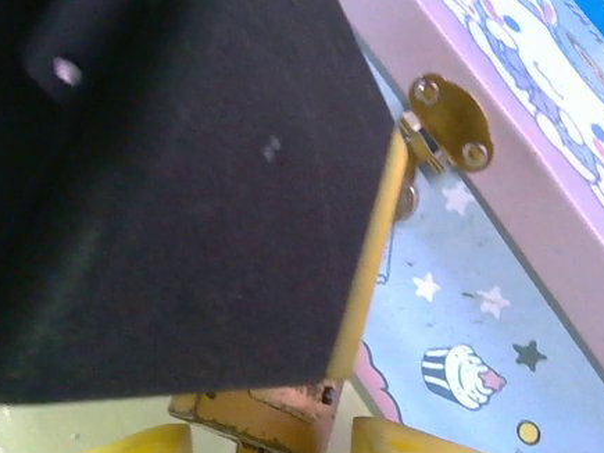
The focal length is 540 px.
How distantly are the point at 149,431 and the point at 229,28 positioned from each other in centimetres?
6.4

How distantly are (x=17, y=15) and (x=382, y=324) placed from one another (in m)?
0.13

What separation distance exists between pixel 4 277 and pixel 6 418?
0.09 metres

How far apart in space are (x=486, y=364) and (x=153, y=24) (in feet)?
0.40

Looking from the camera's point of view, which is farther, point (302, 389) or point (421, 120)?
point (421, 120)

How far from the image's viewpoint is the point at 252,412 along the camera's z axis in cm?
8.1

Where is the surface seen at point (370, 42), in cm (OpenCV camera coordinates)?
(1.5, -4.1, 12.1)

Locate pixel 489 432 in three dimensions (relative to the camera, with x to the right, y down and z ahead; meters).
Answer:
(0.049, 0.054, 0.144)

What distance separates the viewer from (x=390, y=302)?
148mm

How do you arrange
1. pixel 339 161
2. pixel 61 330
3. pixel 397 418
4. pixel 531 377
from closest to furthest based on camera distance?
1. pixel 61 330
2. pixel 339 161
3. pixel 531 377
4. pixel 397 418

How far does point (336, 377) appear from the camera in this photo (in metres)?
0.06

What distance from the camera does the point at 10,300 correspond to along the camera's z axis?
37 mm

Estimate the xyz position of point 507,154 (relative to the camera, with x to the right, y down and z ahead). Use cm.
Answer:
(4.1, -1.4, 11.2)

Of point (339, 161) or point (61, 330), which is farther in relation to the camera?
point (339, 161)

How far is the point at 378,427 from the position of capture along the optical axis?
0.09 m

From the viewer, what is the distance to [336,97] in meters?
0.06

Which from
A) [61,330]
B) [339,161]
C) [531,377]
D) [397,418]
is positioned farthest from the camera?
[397,418]

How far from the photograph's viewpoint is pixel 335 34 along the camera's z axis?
60 mm

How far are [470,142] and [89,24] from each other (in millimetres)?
84

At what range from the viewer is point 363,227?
63 mm

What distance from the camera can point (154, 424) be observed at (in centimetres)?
12.8

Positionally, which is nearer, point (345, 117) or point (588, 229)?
point (345, 117)

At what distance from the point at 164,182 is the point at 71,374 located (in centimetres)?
1.6
